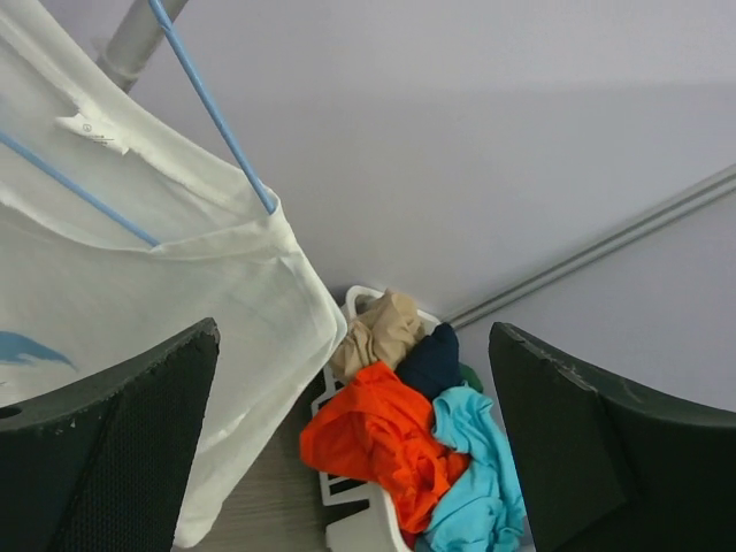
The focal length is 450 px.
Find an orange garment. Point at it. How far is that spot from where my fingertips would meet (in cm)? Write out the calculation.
Where the fingertips would meet: pixel (358, 333), depth ≈ 14.9 cm
Orange garment: pixel (372, 434), depth ≈ 55.4 cm
Ahead = object depth − fingertip depth = 55.4 − 14.9 = 40.5 cm
Right of the fingertips ≈ 0.7 cm
Down from the fingertips ≈ 17.3 cm
Straight-line distance = √(ahead² + right² + down²) = √(40.5² + 0.7² + 17.3²) = 44.0 cm
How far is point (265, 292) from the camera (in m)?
0.260
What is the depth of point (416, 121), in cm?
50.3
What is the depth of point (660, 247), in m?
0.751
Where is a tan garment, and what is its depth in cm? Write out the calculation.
Location: (389, 328)
Edges: (340, 378), (414, 303)
Span in the image = √((414 − 340)² + (378 − 303)²) = 105 px
True span ≈ 15.6 cm
Depth = focal length × true span ÷ span in the image = 450 × 15.6 ÷ 105 = 66.9 cm
